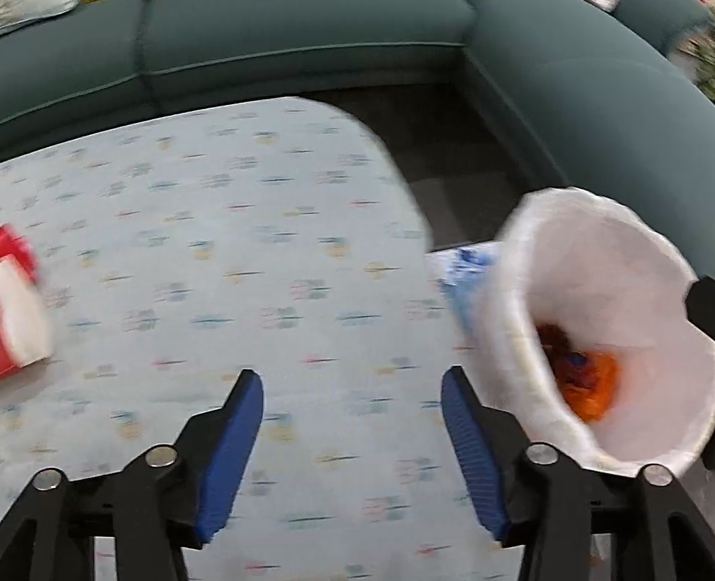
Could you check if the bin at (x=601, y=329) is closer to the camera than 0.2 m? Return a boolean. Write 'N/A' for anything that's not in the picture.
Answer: False
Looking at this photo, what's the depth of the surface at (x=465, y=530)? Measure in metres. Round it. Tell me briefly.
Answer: About 0.21 m from the camera.
